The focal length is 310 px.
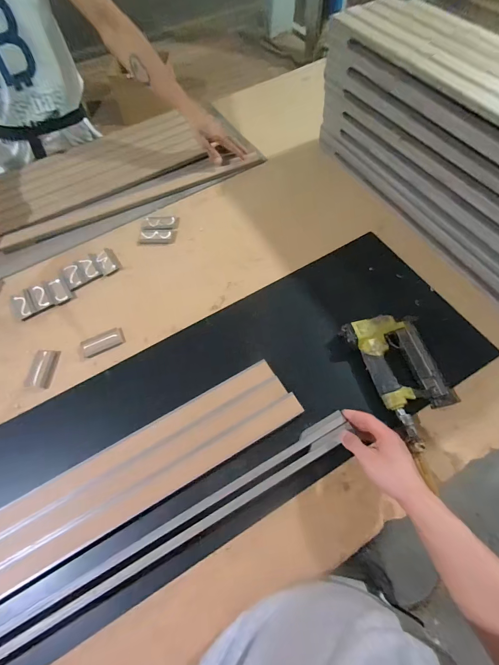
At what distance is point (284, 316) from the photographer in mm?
649

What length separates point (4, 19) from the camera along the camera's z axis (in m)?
0.69

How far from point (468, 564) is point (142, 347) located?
59.7 cm

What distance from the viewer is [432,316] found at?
631 millimetres

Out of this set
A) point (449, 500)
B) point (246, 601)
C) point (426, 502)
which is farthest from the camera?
point (449, 500)

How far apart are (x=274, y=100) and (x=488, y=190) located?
31.67 inches

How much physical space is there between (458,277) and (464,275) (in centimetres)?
1.4

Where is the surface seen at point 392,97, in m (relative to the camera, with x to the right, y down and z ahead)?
(0.283, -0.467, 0.622)

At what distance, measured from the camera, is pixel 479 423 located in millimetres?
527

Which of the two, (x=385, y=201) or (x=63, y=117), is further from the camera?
(x=63, y=117)

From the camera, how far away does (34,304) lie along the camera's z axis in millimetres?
680

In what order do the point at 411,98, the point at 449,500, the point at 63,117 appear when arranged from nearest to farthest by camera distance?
the point at 411,98
the point at 63,117
the point at 449,500

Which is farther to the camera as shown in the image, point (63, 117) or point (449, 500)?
point (449, 500)

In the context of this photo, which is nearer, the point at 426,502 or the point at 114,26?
the point at 426,502

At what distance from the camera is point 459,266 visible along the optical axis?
0.67 metres

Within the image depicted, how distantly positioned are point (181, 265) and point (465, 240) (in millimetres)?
605

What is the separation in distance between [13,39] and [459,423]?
1240mm

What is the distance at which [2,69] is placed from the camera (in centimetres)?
72.0

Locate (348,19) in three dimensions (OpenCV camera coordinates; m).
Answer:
(0.206, -0.652, 0.655)

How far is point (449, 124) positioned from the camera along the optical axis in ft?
1.82

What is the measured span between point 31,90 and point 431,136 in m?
0.94

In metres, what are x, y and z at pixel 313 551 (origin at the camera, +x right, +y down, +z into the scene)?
(0.098, 0.341, 0.471)

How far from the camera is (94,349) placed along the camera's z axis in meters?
0.62
